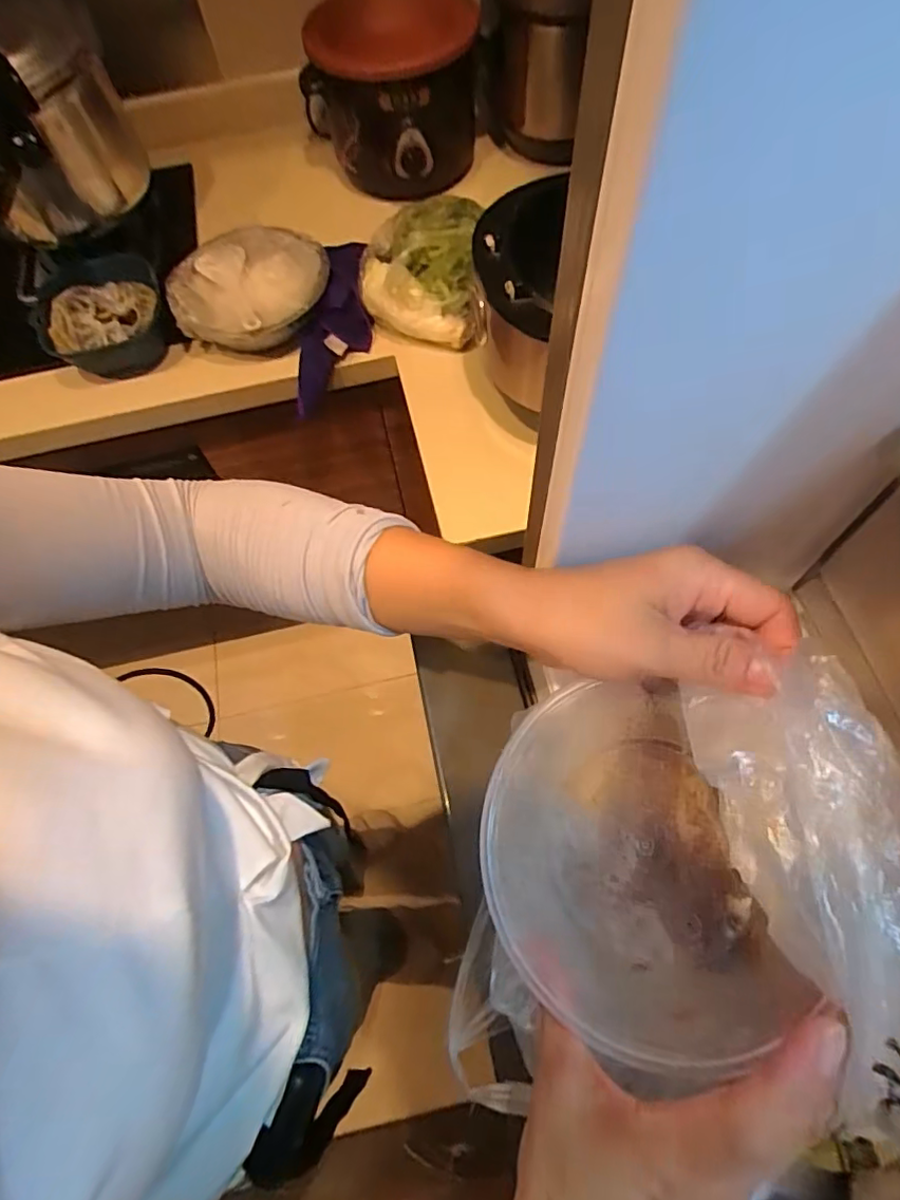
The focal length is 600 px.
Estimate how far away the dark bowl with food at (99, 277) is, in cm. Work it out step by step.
Endpoints: (30, 316), (170, 316)
True size ≈ 18.4 cm
Size in pixels = 170 - 30 = 140 px
Depth = focal length * true size / size in pixels = 600 * 18.4 / 140 = 78.9 cm
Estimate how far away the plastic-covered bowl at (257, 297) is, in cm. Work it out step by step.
Endpoints: (165, 283), (327, 283)
True size ≈ 21.9 cm
Size in pixels = 327 - 165 = 162 px
Depth = focal length * true size / size in pixels = 600 * 21.9 / 162 = 81.1 cm
